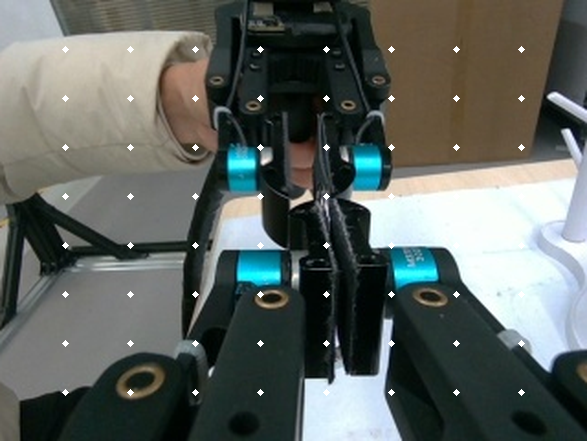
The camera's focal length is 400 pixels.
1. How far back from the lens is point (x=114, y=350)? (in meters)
Close to 1.18m.
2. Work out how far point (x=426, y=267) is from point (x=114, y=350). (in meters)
Roughly 1.29m in a straight line.
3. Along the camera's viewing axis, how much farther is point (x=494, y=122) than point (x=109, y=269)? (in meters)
By about 0.31m.
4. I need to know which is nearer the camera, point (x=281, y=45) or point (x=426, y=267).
Closer: point (x=426, y=267)
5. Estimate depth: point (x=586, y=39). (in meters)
Around 1.75m.
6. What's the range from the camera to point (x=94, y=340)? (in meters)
That's 1.23m.
